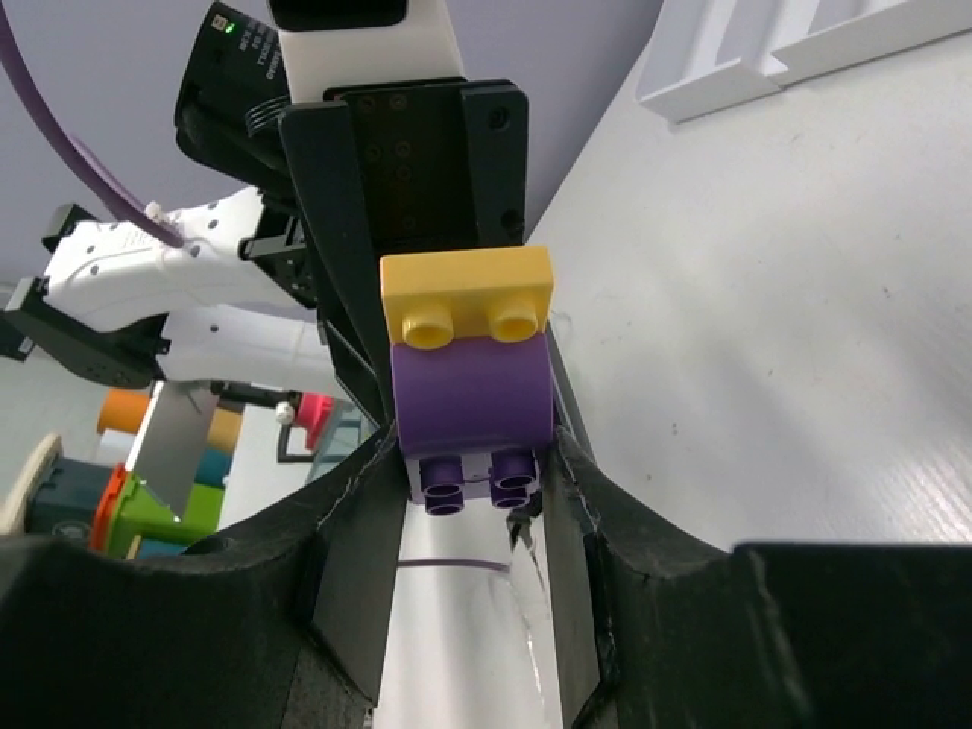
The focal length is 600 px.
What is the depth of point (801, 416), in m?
0.331
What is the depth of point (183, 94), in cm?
23.3
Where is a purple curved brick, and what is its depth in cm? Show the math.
Location: (477, 394)
Opposite edges: (396, 400), (552, 389)
Span in pixels = sqrt((552 - 396)^2 + (400 - 389)^2) = 156 px
Actual span ≈ 3.2 cm
Depth = focal length * actual span / span in pixels = 600 * 3.2 / 156 = 12.3 cm
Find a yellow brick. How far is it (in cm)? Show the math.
Location: (483, 292)
Opposite edges: (384, 304), (552, 292)
Span in pixels = sqrt((552 - 384)^2 + (304 - 292)^2) = 168 px
Actual span ≈ 3.2 cm
Depth = focal length * actual span / span in pixels = 600 * 3.2 / 168 = 11.4 cm
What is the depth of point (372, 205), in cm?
20.1
